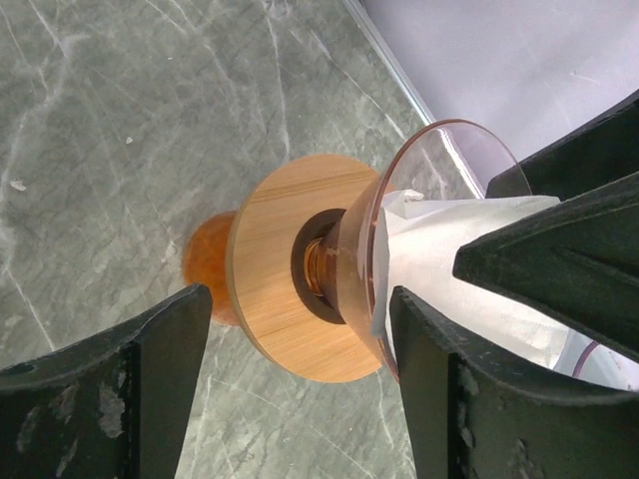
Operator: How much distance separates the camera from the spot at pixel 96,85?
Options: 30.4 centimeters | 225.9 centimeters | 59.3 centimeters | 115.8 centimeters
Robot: 30.4 centimeters
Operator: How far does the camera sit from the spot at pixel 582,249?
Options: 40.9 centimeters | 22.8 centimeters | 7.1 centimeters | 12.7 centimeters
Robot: 12.7 centimeters
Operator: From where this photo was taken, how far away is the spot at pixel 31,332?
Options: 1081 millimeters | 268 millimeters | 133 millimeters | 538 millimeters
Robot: 268 millimeters
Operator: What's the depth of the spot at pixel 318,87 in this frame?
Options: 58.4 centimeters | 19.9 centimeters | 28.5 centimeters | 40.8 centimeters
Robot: 40.8 centimeters
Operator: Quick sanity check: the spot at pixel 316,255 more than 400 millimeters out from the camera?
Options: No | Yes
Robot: No
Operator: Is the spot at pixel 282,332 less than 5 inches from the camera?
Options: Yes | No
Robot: No
